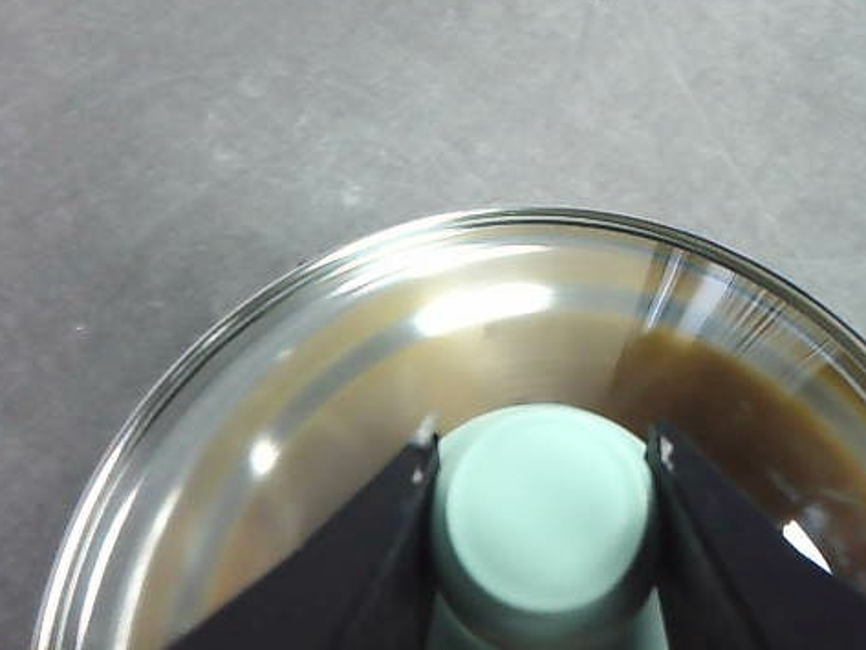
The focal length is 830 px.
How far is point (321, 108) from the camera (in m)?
0.394
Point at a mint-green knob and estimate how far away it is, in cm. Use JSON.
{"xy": [544, 487], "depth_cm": 10.5}
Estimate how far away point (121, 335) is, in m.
0.323
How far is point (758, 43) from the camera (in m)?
0.438
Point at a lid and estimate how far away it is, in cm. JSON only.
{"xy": [451, 317], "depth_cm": 16.9}
